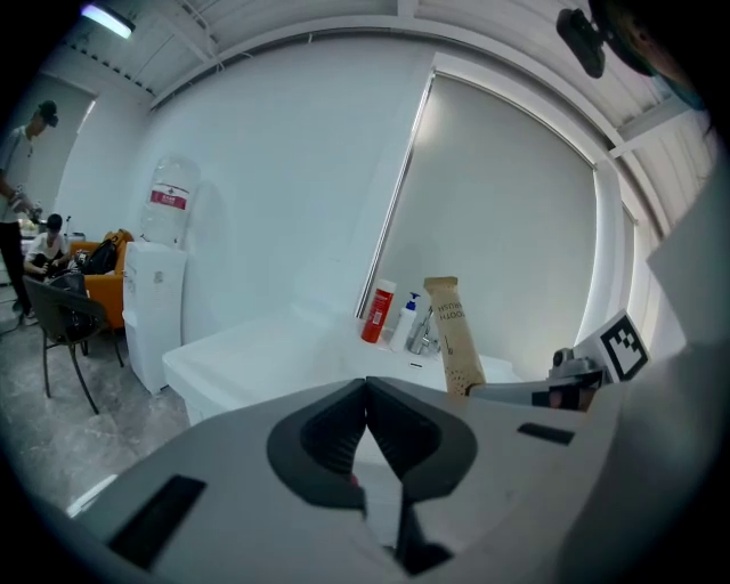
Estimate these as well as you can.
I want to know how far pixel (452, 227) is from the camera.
29.7 inches
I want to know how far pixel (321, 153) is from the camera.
24.0 inches
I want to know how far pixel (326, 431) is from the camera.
2.4 inches
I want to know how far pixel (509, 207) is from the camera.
28.5 inches
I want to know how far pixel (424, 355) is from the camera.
23.2 inches
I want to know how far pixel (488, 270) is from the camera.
29.9 inches
